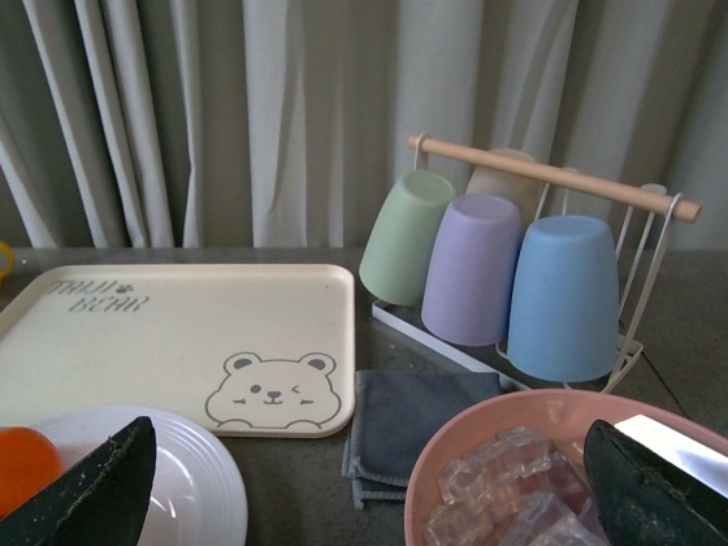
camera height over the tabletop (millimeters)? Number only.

304

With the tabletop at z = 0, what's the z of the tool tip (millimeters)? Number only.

230

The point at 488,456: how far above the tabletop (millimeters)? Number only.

78

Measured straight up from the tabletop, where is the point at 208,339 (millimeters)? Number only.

0

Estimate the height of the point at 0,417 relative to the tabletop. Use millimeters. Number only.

0

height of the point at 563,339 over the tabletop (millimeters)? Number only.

93

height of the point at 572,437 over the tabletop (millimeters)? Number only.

73

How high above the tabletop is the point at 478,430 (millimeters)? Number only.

85

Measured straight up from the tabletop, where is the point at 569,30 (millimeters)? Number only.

257

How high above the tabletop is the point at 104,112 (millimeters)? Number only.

180

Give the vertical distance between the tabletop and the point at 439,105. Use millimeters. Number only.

187

